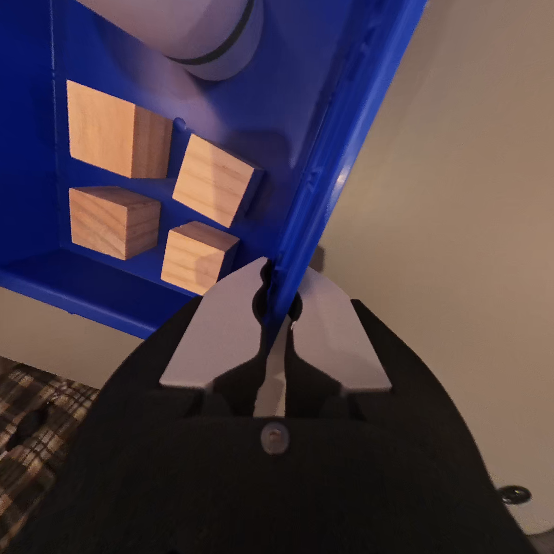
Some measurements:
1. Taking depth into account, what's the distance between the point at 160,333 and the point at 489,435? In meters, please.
0.332 m
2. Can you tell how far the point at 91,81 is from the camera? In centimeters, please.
15.4 cm
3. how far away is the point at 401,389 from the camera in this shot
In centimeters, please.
6.3 cm
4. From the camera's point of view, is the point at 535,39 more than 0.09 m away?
Yep
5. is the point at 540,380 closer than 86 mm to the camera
Nope
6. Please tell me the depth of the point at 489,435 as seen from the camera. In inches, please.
9.3 in
